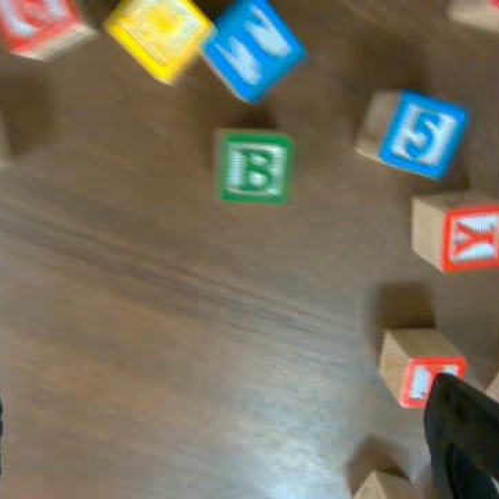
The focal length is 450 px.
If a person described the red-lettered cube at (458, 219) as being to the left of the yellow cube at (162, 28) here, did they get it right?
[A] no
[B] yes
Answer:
A
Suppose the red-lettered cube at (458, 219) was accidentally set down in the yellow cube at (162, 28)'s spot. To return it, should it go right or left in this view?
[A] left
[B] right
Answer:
B
